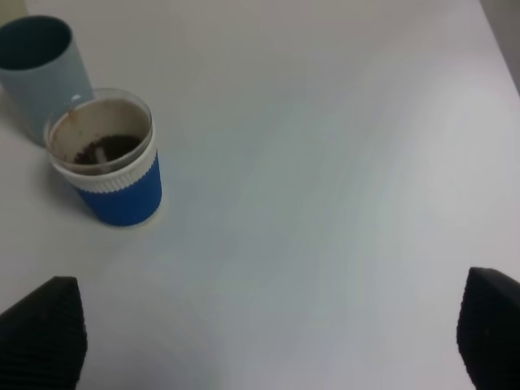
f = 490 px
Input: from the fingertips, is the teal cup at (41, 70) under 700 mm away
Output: yep
